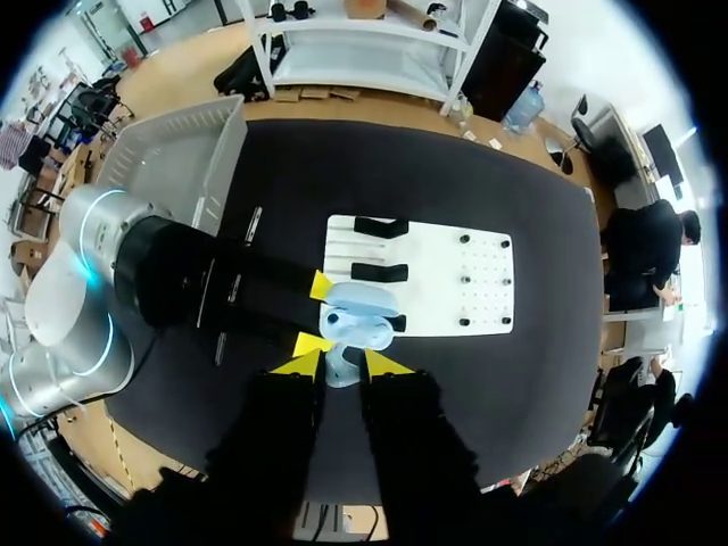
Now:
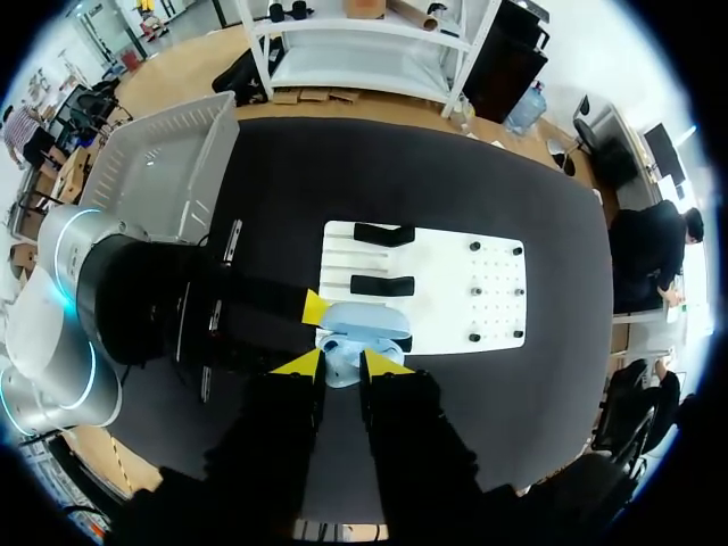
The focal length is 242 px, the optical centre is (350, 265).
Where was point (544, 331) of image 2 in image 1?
[532, 319]
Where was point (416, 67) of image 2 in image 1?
[416, 66]
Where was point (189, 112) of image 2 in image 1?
[199, 113]
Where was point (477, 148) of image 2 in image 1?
[470, 148]
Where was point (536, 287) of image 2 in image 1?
[524, 278]
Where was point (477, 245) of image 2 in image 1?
[466, 237]
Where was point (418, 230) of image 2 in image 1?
[411, 223]
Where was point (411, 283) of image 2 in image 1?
[405, 270]
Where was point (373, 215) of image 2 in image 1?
[372, 210]
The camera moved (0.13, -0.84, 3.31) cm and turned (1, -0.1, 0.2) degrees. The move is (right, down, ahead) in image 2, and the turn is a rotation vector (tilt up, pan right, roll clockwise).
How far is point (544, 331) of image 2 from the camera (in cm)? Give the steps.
In image 1: (532, 319)
Lens distortion: too large to triangulate
Estimated depth ~ 28.3 cm
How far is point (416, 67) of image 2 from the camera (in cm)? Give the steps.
In image 1: (416, 66)
Lens distortion: too large to triangulate
Estimated depth ~ 114.4 cm
